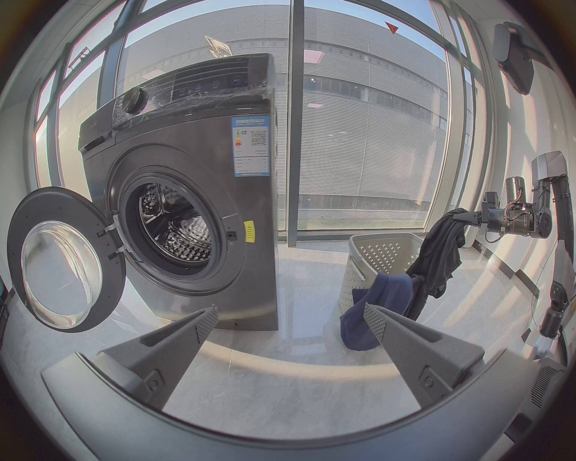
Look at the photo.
Question: Checking: how far is the surface at 249,277 from my camera right now?
(1) 21.5 centimetres
(2) 40.8 centimetres
Answer: (2) 40.8 centimetres

Question: I want to know how far the surface at 211,175 is from the camera.
(1) 28.0 centimetres
(2) 14.4 centimetres
Answer: (1) 28.0 centimetres

Question: So how far away from us is the surface at 184,228 in this picture?
(1) 64.4 centimetres
(2) 30.6 centimetres
Answer: (1) 64.4 centimetres

Question: Say the depth of the surface at 286,199.
(1) 57.3 centimetres
(2) 101.1 centimetres
(3) 32.5 centimetres
Answer: (2) 101.1 centimetres

Question: please estimate depth for the surface at 347,324
(1) 69.1 centimetres
(2) 33.3 centimetres
(3) 47.9 centimetres
(4) 23.1 centimetres
Answer: (3) 47.9 centimetres

Question: Give the depth of the surface at 352,160 relative to the camera.
(1) 37.1 centimetres
(2) 61.3 centimetres
(3) 22.4 centimetres
(4) 101.4 centimetres
Answer: (4) 101.4 centimetres

Question: What's the camera depth reading for the surface at 412,115?
(1) 124.9 centimetres
(2) 81.0 centimetres
Answer: (2) 81.0 centimetres

